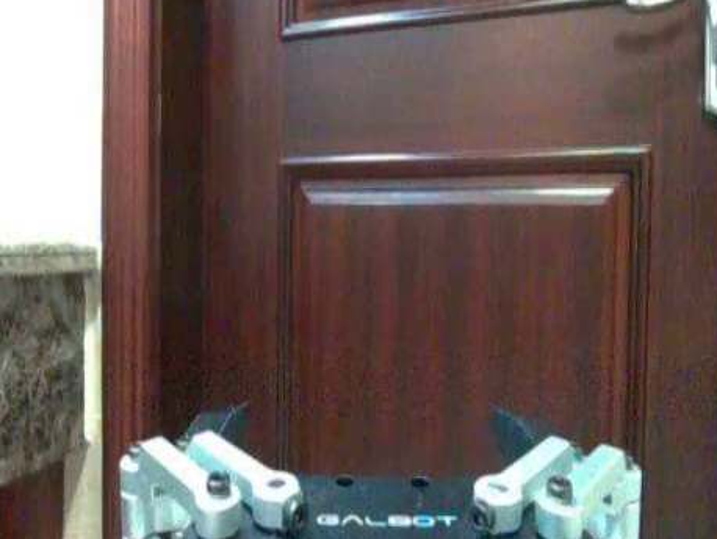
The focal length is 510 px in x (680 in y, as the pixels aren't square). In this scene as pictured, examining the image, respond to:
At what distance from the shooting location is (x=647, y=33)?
53.4 cm

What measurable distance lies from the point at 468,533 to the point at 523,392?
48.6cm

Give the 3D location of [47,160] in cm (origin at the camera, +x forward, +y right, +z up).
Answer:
(63.1, -39.1, 10.3)

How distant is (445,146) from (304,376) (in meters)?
0.274

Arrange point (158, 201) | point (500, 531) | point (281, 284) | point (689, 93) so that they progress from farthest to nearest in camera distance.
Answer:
point (281, 284) > point (158, 201) > point (689, 93) > point (500, 531)

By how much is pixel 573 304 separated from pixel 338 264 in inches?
10.60

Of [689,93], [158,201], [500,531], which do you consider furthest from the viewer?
[158,201]

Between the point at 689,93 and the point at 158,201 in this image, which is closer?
the point at 689,93

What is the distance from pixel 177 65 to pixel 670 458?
0.642 metres

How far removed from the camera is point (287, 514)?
12.5 centimetres

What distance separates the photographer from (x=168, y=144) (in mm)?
604

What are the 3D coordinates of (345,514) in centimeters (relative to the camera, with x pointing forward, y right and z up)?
(13.1, -0.3, -4.6)

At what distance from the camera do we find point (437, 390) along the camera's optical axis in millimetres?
608

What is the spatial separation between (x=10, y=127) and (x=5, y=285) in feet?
0.758

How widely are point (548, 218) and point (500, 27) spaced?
16.9 cm

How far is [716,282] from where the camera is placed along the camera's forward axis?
0.523 m

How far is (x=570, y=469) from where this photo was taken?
0.146m

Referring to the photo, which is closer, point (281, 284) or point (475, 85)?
point (475, 85)

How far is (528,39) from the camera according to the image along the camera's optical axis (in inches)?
22.29

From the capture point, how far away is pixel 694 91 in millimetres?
523

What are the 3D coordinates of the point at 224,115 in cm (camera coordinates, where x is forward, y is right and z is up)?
(66.5, -17.6, 15.2)

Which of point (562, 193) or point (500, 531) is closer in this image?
point (500, 531)

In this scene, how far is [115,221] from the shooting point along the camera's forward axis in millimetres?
598
